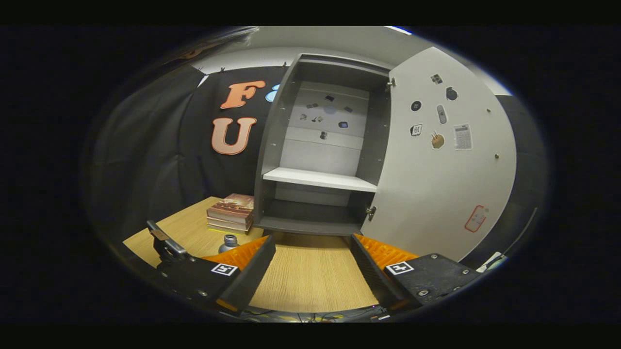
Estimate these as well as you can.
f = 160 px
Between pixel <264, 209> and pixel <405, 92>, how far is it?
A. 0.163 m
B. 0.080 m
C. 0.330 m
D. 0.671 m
D
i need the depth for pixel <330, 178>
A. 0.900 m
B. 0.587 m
B
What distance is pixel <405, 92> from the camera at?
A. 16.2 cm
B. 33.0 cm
B
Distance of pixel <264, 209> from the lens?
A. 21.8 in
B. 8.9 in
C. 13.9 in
A
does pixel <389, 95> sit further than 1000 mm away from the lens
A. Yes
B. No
B
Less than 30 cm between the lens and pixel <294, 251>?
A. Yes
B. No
B
